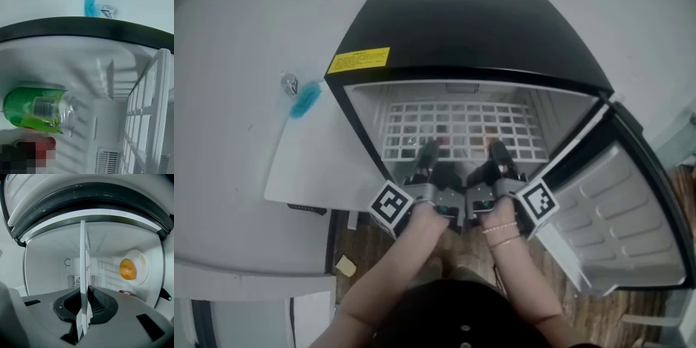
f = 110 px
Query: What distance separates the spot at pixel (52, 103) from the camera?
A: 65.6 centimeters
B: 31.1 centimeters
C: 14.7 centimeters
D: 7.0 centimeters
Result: C: 14.7 centimeters
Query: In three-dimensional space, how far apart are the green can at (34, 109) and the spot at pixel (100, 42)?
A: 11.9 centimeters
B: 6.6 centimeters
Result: A: 11.9 centimeters
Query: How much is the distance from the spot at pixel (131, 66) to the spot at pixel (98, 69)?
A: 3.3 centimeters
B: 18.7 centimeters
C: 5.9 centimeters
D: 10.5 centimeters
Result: A: 3.3 centimeters
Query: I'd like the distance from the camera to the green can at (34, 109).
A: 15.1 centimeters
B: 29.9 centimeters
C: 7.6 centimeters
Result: A: 15.1 centimeters
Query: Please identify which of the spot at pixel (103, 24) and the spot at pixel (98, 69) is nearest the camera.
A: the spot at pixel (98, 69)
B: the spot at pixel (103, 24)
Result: B: the spot at pixel (103, 24)
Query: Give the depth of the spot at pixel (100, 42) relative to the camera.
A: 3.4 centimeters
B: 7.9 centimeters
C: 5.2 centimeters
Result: B: 7.9 centimeters
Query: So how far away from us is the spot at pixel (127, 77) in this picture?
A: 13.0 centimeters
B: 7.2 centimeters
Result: A: 13.0 centimeters
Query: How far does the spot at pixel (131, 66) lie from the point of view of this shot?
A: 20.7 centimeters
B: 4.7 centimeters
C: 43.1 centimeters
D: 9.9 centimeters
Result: D: 9.9 centimeters
